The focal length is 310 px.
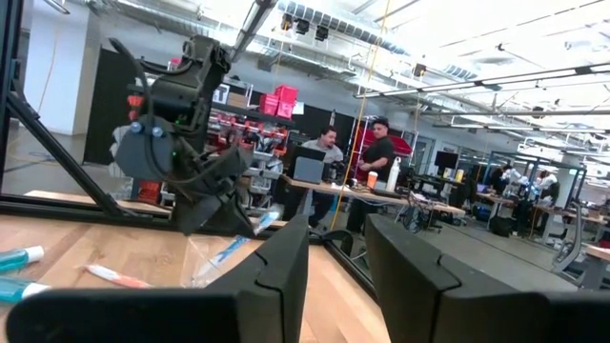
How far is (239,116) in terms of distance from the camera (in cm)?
225.6

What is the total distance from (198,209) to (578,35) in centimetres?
497.5

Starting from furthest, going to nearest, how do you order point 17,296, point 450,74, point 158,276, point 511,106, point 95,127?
point 511,106
point 450,74
point 95,127
point 158,276
point 17,296

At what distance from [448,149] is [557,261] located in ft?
9.481

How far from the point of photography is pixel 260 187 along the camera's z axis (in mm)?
2391

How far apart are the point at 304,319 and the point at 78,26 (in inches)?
206.92

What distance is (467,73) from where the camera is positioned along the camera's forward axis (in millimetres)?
4734

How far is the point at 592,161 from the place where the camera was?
17.121ft

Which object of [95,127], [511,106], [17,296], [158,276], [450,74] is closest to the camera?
[17,296]

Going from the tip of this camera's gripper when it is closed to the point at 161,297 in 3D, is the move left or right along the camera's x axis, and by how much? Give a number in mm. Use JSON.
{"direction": "left", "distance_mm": 27}

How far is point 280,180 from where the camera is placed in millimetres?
2492

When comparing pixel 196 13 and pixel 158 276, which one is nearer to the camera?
pixel 158 276

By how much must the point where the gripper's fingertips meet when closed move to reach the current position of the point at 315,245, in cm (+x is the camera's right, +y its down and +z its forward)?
(1.5, 17.3, 71.9)

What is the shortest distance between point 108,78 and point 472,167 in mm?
5753

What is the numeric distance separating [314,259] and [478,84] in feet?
17.094

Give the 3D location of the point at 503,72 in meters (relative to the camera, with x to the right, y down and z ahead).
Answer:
(2.968, -1.520, 4.611)

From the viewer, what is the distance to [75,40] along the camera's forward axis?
13.552 feet

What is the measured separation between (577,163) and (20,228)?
23.127 ft

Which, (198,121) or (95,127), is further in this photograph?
(95,127)

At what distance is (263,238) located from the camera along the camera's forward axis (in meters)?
0.778

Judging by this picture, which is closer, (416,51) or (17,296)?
(17,296)

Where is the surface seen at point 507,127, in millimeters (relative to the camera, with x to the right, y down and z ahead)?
(3538, -822, 5398)

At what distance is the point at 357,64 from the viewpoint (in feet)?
15.328

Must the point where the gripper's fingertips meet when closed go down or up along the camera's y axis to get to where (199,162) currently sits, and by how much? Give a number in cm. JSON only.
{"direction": "up", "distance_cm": 3.4}

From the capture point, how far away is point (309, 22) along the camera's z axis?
4.056 m

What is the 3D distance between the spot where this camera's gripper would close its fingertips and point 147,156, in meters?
0.317

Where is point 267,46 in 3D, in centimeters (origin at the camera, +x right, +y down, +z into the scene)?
(-59.2, -193.5, 467.5)
